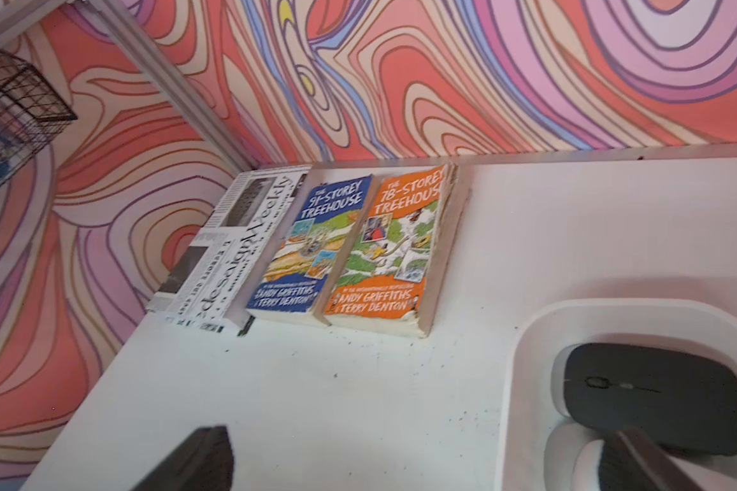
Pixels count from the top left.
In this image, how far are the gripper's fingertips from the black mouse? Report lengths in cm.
Roughly 25.7 cm.
